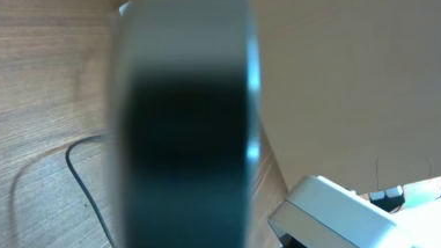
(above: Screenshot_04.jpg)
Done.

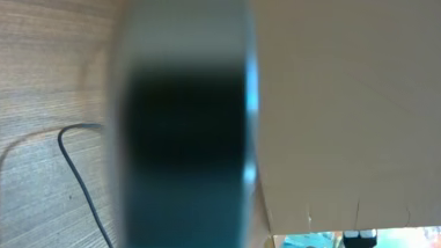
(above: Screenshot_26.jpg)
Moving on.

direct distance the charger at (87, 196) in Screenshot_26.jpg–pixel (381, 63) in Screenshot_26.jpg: 690 mm
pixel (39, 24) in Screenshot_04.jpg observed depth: 444 mm
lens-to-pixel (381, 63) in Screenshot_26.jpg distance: 847 mm
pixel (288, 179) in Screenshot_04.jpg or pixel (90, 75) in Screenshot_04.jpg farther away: pixel (288, 179) in Screenshot_04.jpg
